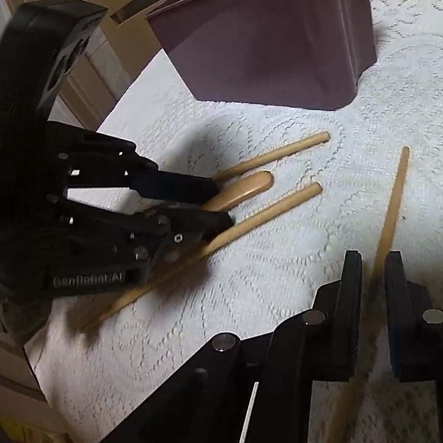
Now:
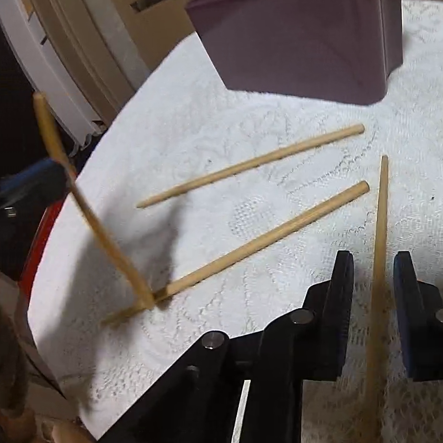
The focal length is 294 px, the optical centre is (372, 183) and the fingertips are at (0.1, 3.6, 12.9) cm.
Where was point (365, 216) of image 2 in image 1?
[325, 238]
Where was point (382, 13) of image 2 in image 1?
[343, 4]
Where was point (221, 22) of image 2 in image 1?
[182, 29]
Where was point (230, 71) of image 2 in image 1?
[196, 80]
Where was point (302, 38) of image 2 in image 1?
[256, 39]
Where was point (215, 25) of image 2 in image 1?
[177, 32]
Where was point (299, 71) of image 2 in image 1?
[259, 77]
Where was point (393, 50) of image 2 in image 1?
[362, 47]
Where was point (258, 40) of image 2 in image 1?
[215, 45]
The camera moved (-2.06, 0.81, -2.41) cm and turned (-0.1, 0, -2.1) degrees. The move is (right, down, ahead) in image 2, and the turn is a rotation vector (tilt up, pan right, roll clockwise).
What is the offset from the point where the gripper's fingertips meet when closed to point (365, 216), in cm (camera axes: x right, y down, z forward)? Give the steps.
In image 1: (325, 238)
Lens distortion: small
Corrected for the turn = (325, 238) rotated by (0.1, 0, 2.1) degrees = (323, 236)
Shift in x = 323 - 365 = -42 px
Pixels from centre = 323 - 372 = -49 px
Depth = (focal length * move right - pixels from centre * move ahead) / shift = (294 * (-2.06) - (-49) * (-2.41)) / (-42) = (-605.64 - 118.09) / (-42) = -723.73 / (-42) = 17.2 cm
Right of the camera = (x - centre x) * depth / focal length = (365 - 372) * 17.2 / 294 = -0.4 cm
Down from the camera = (y - centre y) * depth / focal length = (216 - 183) * 17.2 / 294 = 1.9 cm
From the fingertips = (right, down, depth) - fingertips = (-0.4, 1.9, 17.2) - (0.1, 3.6, 12.9) = (-0.5, -1.7, 4.3) cm
Between the fingers? no
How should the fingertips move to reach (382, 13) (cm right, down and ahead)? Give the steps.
In image 1: (343, 4)
Lens distortion: too large to triangulate
Depth ~ 17.8 cm
Right of the camera ~ 0.7 cm
Down from the camera ~ -11.7 cm
From the fingertips = (right, down, depth) - fingertips = (0.7, -11.7, 17.8) - (0.1, 3.6, 12.9) = (0.6, -15.3, 4.9) cm
Between the fingers? no
